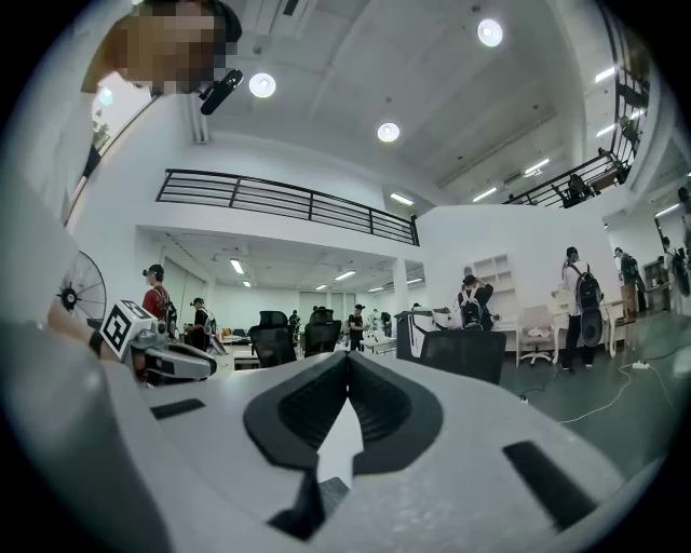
range to the spot at 274,218 (m): 2.75
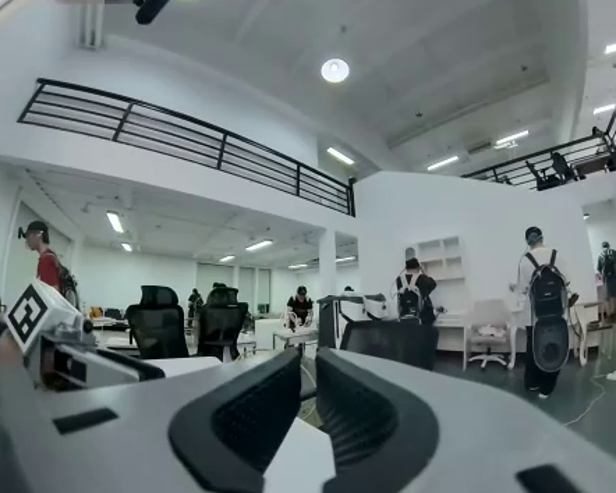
range to the spot at 188,106 (m): 2.98
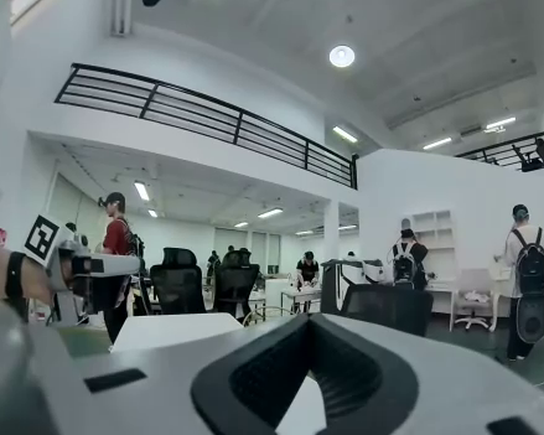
range to the spot at 154,134 (m): 2.46
